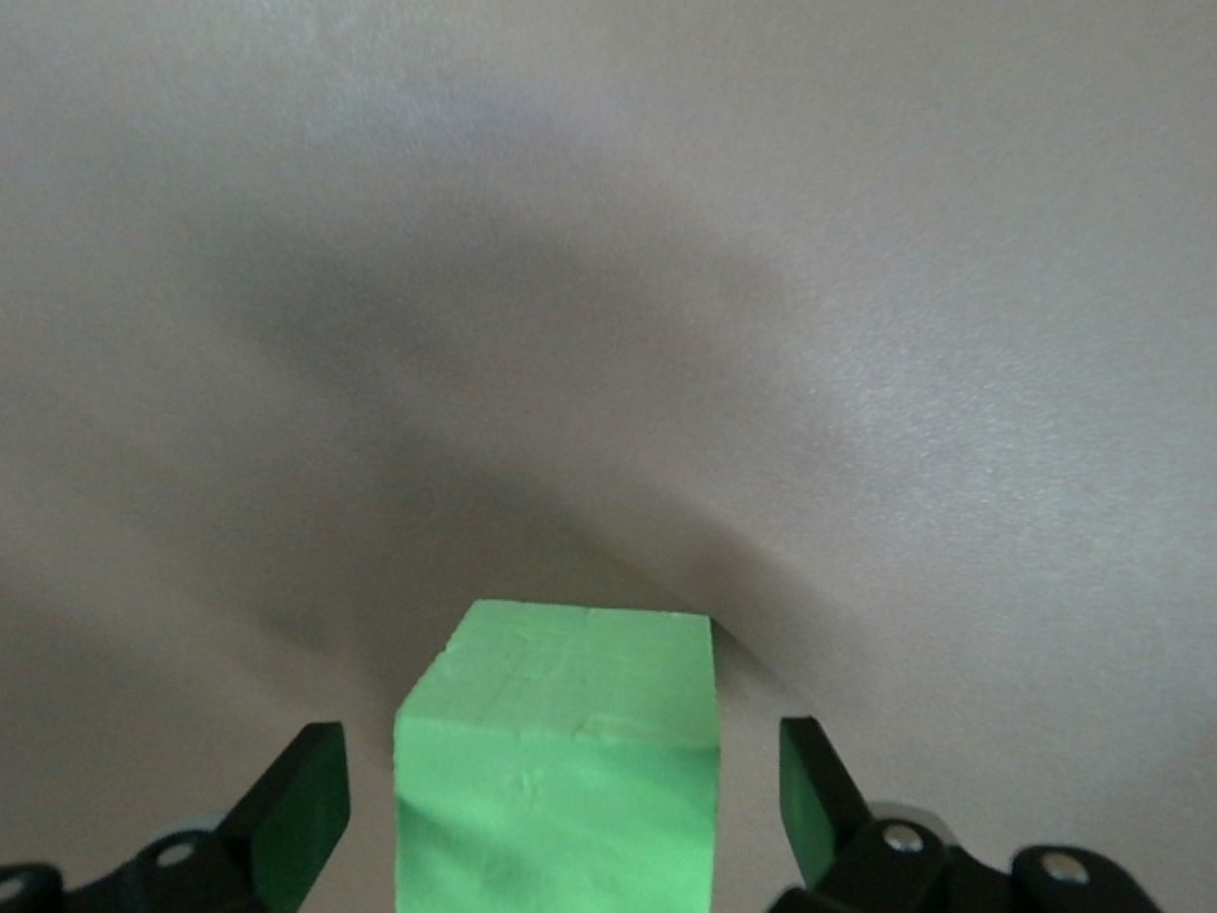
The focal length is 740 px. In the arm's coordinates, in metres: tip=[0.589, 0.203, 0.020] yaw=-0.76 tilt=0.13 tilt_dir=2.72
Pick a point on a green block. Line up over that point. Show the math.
Green block: pixel (561, 761)
Where the gripper would land: (564, 727)
Offset right in the image ≈ 0.007 m
Offset up in the image ≈ 0.013 m (measured parallel to the ground, though from here the point appears below the landing spot)
Image right, in the arm's axes = (cos(yaw), sin(yaw)) = (cos(-0.76), sin(-0.76)) = (0.725, -0.689)
Image up, in the arm's axes = (-sin(yaw), cos(yaw)) = (0.689, 0.725)
Move = offset right × image right + offset up × image up = 0.007 × (0.725, -0.689) + 0.013 × (0.689, 0.725) = (0.014, 0.005) m
Goal = tip + move = (0.589, 0.203) + (0.014, 0.005) = (0.603, 0.208) m
Distance to move = √(0.014² + 0.005²) = 0.015 m
Lined up before the move (within 0.02 m)? 0.015 < 0.02, so yes
